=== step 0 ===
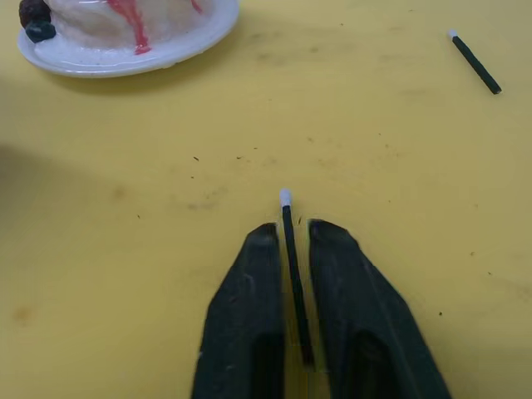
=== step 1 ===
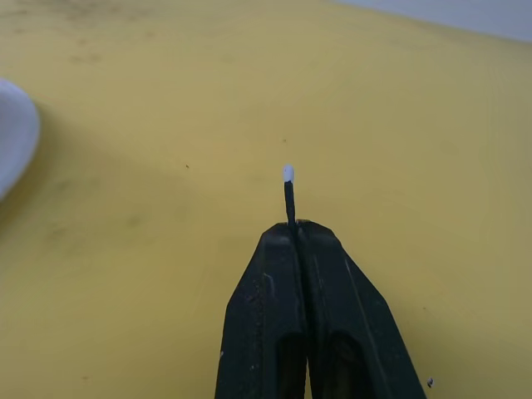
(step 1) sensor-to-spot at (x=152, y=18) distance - 9.5 in
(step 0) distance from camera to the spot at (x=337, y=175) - 4.9 in
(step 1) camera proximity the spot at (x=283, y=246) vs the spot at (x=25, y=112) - the spot at (x=283, y=246)
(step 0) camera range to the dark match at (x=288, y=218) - 4.3 in
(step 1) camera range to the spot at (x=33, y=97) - 6.8 in
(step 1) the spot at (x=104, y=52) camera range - 8.2 in
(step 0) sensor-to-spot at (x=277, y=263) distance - 3.0 in
